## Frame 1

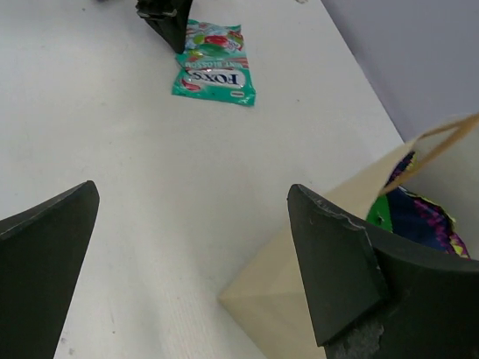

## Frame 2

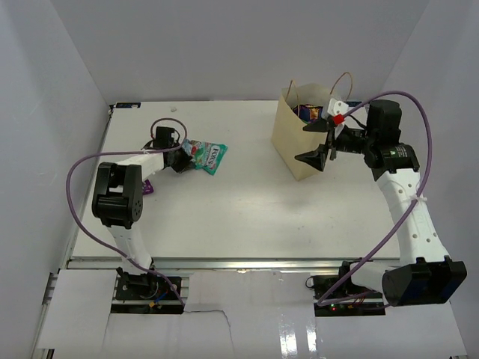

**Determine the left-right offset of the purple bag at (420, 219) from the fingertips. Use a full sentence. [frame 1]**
The left/right gap between the gripper fingers and the purple bag at (420, 219) measures 20.5 cm to the right.

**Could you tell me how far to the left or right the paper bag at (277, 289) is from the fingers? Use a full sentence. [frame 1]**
Taken left-right from the claw, the paper bag at (277, 289) is located 6.5 cm to the right.

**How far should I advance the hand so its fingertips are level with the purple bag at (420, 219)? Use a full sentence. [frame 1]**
The purple bag at (420, 219) lies ahead of the gripper tips, along the gripper axis, by 7.3 cm.

